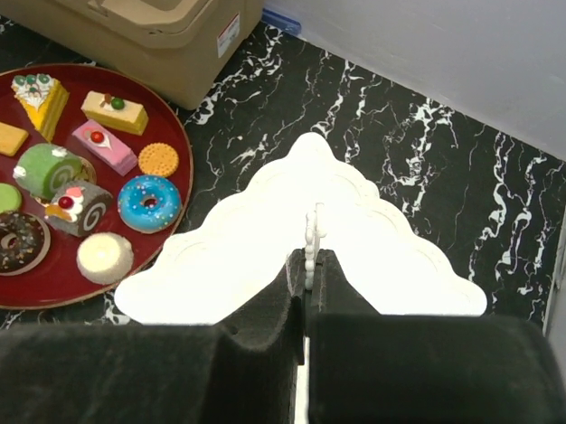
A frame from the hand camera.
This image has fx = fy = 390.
Question: To centre the chocolate doughnut near (x=12, y=239) in the next shot, should the wrist yaw left or right?
A: left
B: right
Answer: A

Question: Turn the picture a full 360 degrees. Is the blue doughnut near (x=147, y=215) now to the left or right of the chocolate doughnut near (x=12, y=239)?
A: right
B: left
Answer: A

Question: If the robot shifts sideways to the camera's right, does it go toward or away from the blue doughnut near (x=147, y=215)?
A: toward
B: away from
Answer: B

